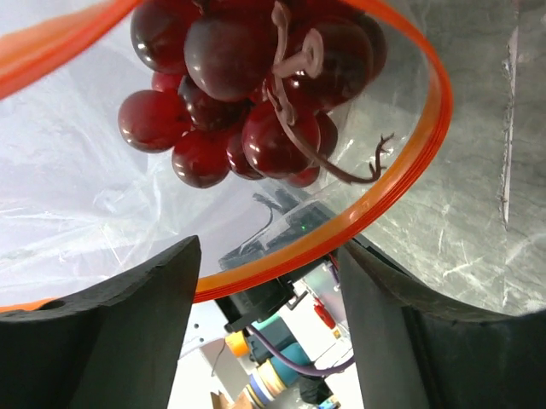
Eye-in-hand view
**For my depth test, please say which of the spot at pixel 395,29 and the spot at pixel 168,326 is the farther object.**
The spot at pixel 395,29

**For my depth test, please say which of the spot at pixel 418,198 and the spot at pixel 518,107 is the farther object.**
The spot at pixel 418,198

**For my depth test, please say which of the spot at pixel 94,328 and the spot at pixel 465,25 is the farther object.**
The spot at pixel 465,25

**How far away from the viewer does the spot at pixel 398,279 sit?**
Roughly 0.095 m

**Distance, the spot at pixel 518,107 to the spot at pixel 398,279?**
Roughly 0.070 m

